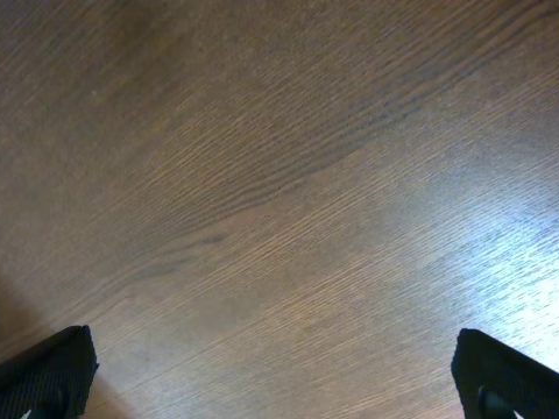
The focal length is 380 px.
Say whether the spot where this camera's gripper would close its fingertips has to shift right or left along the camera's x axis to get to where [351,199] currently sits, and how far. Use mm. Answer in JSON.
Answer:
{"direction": "right", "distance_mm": 54}

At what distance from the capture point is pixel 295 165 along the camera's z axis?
0.271 m

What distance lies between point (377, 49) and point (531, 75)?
0.317ft

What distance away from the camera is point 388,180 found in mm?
266

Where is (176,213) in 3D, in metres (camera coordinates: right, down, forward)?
(-0.080, 0.003, 0.292)

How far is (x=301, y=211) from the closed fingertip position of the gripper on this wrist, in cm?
18.9

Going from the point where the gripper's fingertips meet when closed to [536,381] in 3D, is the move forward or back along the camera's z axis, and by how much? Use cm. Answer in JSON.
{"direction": "back", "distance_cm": 2.7}

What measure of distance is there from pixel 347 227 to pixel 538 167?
5.17 inches

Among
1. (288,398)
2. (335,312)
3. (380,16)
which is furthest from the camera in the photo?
(288,398)

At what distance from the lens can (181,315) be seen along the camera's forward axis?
0.317m

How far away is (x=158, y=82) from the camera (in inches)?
10.46

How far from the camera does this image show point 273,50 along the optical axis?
0.824ft

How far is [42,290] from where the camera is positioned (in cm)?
32.7

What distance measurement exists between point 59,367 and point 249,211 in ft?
0.686

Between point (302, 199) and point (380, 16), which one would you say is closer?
point (380, 16)

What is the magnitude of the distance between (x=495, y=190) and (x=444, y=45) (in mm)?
102

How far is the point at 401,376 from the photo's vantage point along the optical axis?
12.14 inches

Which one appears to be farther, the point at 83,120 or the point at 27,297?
the point at 27,297

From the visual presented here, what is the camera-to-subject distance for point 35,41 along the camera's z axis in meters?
0.267

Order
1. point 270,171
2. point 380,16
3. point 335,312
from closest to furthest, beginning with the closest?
point 380,16 < point 270,171 < point 335,312

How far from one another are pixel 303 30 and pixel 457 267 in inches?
7.79

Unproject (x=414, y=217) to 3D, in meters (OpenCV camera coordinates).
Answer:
(0.096, 0.005, 0.271)

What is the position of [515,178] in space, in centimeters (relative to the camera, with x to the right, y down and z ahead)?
(15.9, -2.1, 25.6)

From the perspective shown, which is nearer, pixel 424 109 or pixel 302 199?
pixel 424 109

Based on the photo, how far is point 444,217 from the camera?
0.881 ft

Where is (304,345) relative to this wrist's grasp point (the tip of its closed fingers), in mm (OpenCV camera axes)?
(23, 77, 216)

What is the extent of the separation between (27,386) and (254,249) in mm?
225
